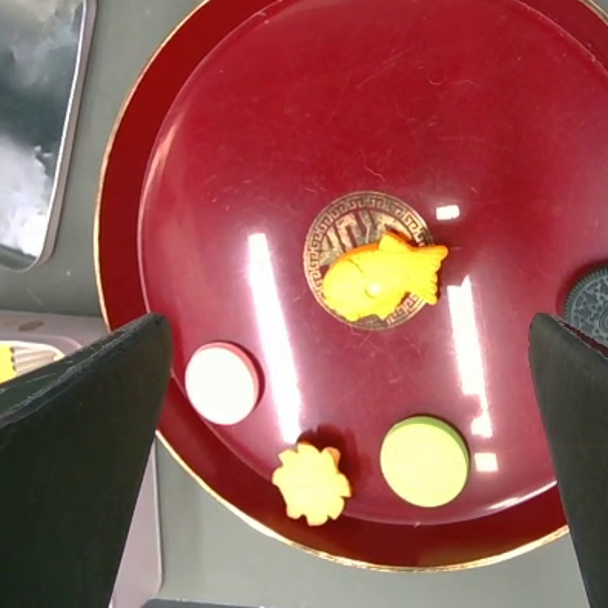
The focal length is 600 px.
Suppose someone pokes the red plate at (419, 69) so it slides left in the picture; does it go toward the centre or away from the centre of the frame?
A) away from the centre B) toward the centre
B
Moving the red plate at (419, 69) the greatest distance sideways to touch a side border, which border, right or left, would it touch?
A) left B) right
A
